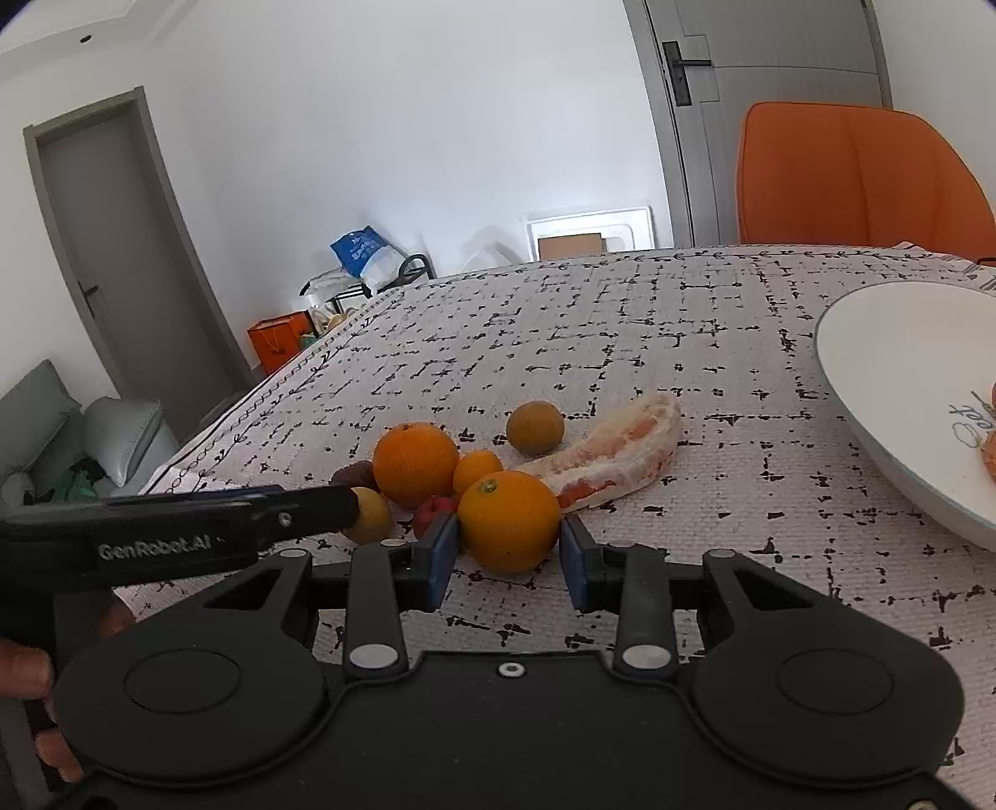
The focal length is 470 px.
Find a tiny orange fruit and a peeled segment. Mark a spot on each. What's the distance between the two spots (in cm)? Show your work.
Tiny orange fruit: at (482, 460), depth ≈ 20.0 cm
Peeled segment: at (627, 448), depth ≈ 18.3 cm
Offset in the image plane ≈ 6.0 cm
Depth offset = 20.0 - 18.3 = 1.7 cm
Total distance = √(offset in the image plane² + depth offset²) = √(6.0² + 1.7²) = 6.2 cm
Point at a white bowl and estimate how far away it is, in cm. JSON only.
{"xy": [904, 352], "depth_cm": 18.3}
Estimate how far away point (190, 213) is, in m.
1.96
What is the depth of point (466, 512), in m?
0.14
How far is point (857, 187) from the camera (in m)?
0.50
